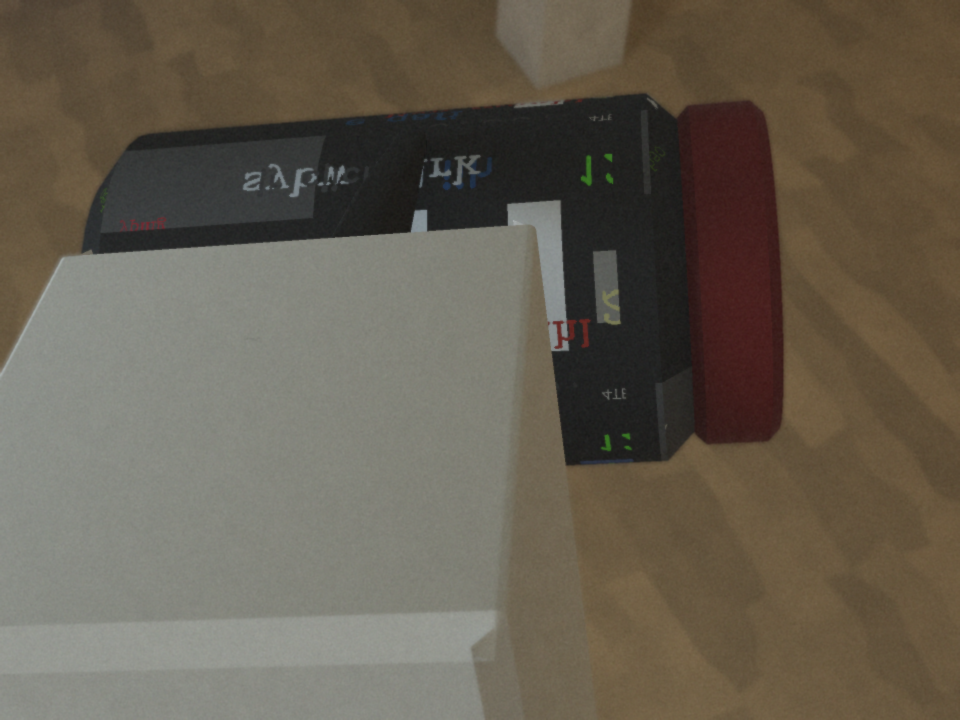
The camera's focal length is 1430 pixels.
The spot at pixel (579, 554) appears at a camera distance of 1.61 metres.
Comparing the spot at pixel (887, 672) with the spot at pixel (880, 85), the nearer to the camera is the spot at pixel (887, 672).
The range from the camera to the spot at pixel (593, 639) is 1.55 metres.
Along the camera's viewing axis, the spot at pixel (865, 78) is 2.14 metres out.
